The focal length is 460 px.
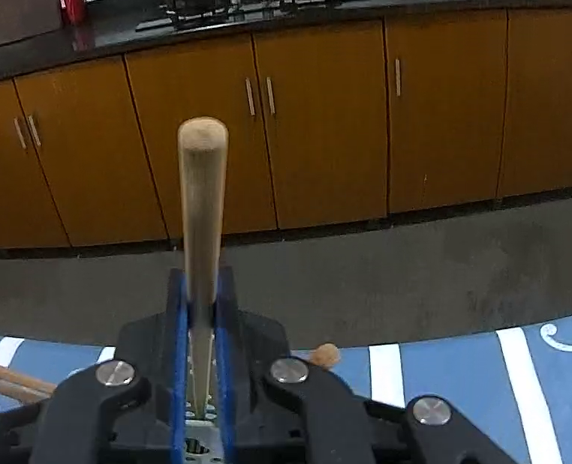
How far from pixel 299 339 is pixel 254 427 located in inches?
47.55

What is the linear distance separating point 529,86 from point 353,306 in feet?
2.95

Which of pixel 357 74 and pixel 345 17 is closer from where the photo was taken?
pixel 345 17

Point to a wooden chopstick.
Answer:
(202, 206)

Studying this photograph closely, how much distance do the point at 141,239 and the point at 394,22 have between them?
1.10 metres

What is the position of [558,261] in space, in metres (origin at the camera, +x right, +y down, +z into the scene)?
(0.911, 0.127, 1.343)

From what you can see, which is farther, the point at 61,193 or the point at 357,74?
the point at 61,193

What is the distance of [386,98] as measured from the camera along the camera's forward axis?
4.327ft

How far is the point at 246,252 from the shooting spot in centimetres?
158.5

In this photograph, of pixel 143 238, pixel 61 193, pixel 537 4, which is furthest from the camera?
pixel 143 238

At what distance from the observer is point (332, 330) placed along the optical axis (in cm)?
126.5

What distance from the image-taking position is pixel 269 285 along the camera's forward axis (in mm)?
1440

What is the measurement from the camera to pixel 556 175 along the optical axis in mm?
1509

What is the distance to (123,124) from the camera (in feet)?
4.31

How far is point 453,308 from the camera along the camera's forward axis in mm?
1277

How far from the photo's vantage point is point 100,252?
1.64 metres

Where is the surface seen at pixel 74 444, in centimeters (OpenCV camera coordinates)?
(-3.0, 3.3, 5.9)

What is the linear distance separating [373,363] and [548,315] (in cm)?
104.8
